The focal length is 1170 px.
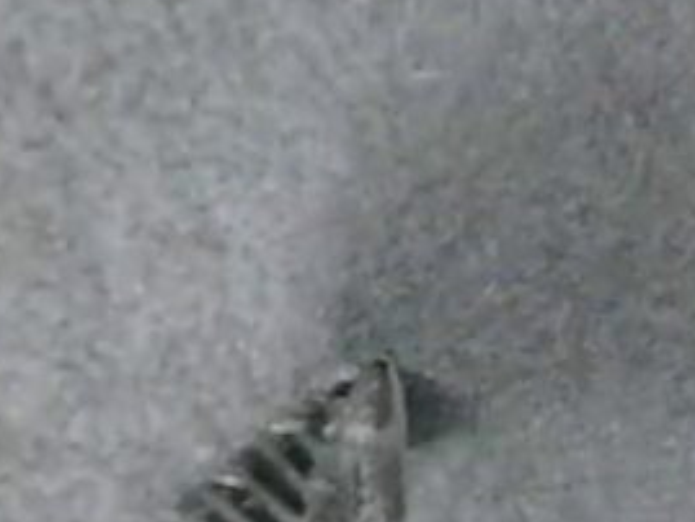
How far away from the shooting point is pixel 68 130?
0.367 ft

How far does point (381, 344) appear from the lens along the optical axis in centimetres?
11.8

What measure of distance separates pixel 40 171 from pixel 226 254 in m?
0.019

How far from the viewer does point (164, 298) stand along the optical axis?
118 mm

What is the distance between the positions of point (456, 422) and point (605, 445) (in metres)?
0.016

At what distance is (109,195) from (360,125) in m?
0.025

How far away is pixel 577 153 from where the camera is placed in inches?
4.27

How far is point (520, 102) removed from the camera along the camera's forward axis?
0.351ft

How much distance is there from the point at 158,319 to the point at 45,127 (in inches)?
0.84

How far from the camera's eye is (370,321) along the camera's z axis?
0.117m

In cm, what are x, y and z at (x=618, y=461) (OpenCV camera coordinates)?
(2.8, 2.1, 12.2)

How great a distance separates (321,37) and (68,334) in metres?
0.040

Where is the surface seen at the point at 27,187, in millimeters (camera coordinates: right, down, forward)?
(-30, -7, 114)

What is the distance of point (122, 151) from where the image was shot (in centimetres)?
11.2

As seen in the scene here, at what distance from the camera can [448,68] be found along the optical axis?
0.349 feet

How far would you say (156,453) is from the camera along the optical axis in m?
0.125

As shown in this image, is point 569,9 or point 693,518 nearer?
point 569,9

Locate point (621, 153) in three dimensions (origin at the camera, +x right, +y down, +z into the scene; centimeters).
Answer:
(2.6, -1.0, 10.8)
